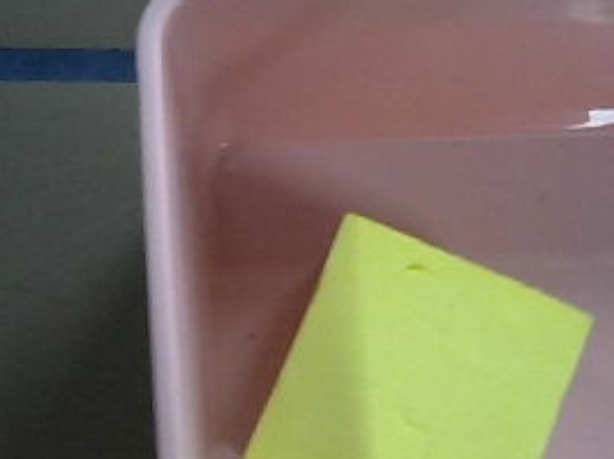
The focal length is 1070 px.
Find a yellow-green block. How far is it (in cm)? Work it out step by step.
Location: (412, 409)
Opposite edges: (294, 341), (545, 447)
Apparent size = sqrt((545 - 294)**2 + (447 - 341)**2) = 272 px
Real size ~ 6.0 cm
Distance from the camera = focal length * real size / apparent size = 1070 * 6.0 / 272 = 23.6 cm
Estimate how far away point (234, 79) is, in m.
0.261
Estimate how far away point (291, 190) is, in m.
0.306
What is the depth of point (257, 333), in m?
0.296
